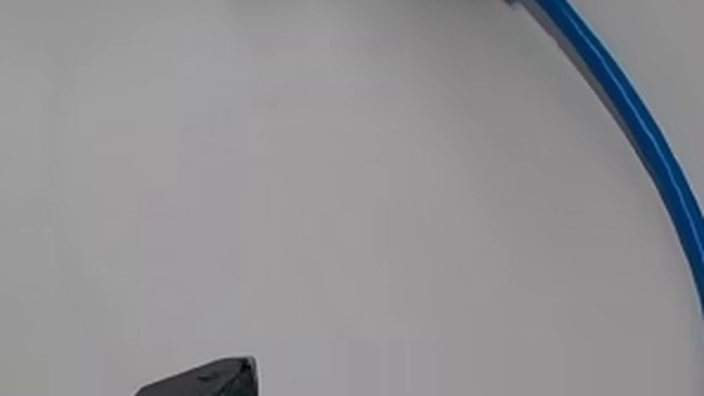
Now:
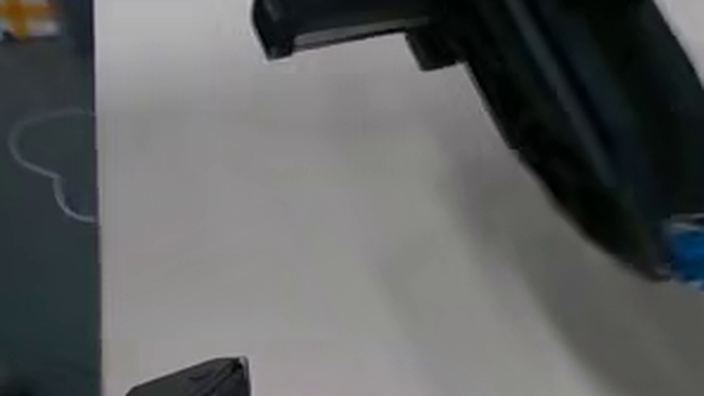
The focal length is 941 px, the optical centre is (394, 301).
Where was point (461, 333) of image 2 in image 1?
[287, 70]
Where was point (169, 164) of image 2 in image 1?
out of view
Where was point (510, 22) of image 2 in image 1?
out of view
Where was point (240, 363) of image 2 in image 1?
on the gripper
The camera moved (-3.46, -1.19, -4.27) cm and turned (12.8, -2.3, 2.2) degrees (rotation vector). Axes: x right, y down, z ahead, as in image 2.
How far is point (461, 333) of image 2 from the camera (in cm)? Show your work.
Match in image 1: (287, 70)
Lens distortion: small
Corrected for the turn = (287, 70) rotated by (-12.8, 2.3, -2.2) degrees = (323, 289)
Parallax in x = 323 − 461 = -138 px
Pixels from centre = 323 − 394 = -71 px
Depth = (focal length × move right − pixels from centre × move ahead) ÷ parallax = (941 × (-3.46) − (-71) × (-4.27)) ÷ (-138) = (-3255.86 − 303.17) ÷ (-138) = -3559.03 ÷ (-138) = 25.8 cm
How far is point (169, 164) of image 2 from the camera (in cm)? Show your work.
Match in image 1: out of view, so can't triangulate
Depth by eye ≈ 32.4 cm
